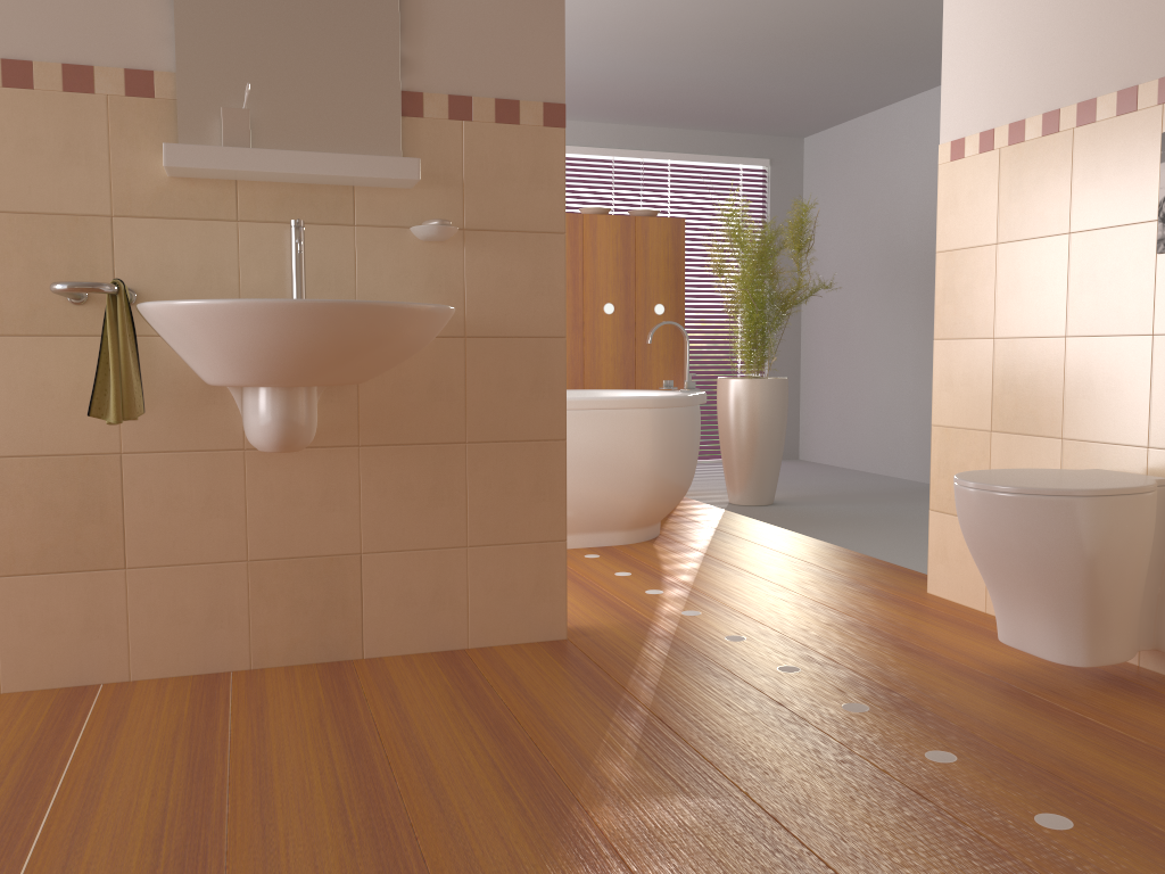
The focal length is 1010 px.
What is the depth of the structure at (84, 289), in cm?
211.4
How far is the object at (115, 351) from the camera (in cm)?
213.8
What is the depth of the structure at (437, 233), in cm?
245.2
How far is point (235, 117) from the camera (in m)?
2.231
